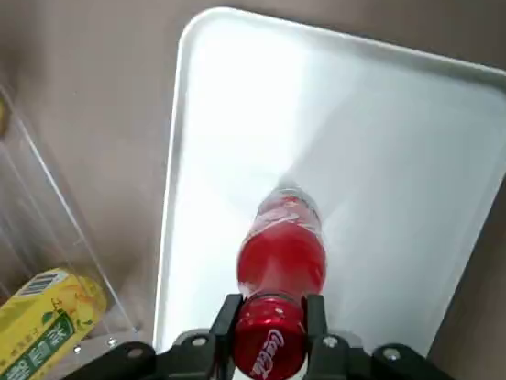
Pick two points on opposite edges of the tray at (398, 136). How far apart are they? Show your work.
Physical span ≈ 27.4 cm
Edges: (168, 176), (489, 207)
Apparent span = √((489 - 168)² + (207 - 176)²) = 322 px
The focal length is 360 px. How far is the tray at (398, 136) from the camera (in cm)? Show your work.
Depth = focal length · physical span / apparent span = 360 · 27.4 / 322 = 30.6 cm
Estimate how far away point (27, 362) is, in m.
0.259
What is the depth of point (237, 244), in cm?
32.3
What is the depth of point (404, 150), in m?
0.287
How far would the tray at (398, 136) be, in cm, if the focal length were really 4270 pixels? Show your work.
Depth = focal length · physical span / apparent span = 4270 · 27.4 / 322 = 363.3 cm
